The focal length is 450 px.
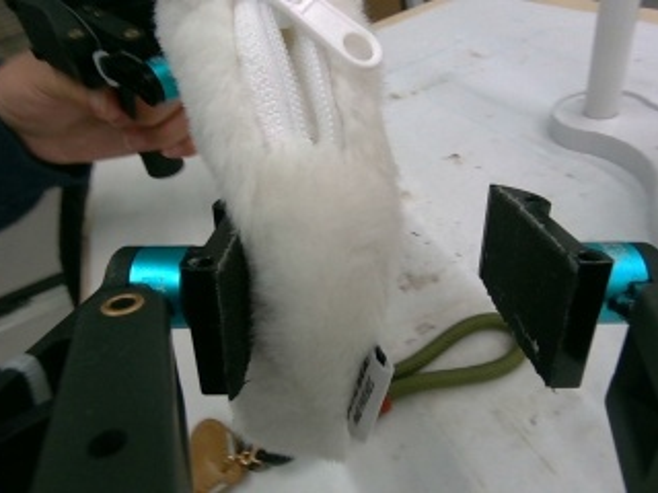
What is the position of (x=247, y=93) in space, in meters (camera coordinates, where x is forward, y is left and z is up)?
(0.101, 0.018, 0.034)

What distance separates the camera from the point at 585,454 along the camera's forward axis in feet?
0.502

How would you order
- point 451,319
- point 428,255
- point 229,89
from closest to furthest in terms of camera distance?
point 229,89 < point 451,319 < point 428,255

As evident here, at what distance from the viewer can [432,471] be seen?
0.531 feet

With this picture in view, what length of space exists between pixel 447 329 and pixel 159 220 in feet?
0.774

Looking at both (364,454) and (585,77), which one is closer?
(364,454)

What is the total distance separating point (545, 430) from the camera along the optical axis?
0.162 meters

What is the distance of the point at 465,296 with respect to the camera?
216mm

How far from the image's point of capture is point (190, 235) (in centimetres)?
31.4

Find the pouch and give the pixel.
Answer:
(307,185)

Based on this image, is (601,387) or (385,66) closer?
(601,387)

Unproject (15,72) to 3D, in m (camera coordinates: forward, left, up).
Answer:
(0.251, 0.174, 0.097)

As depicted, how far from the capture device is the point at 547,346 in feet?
0.278

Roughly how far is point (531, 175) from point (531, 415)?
0.516ft

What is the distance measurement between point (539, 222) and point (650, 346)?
0.099 ft

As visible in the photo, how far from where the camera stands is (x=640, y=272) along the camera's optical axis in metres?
0.080

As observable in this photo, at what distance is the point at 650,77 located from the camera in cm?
32.0

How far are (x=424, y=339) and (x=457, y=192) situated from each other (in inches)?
4.41
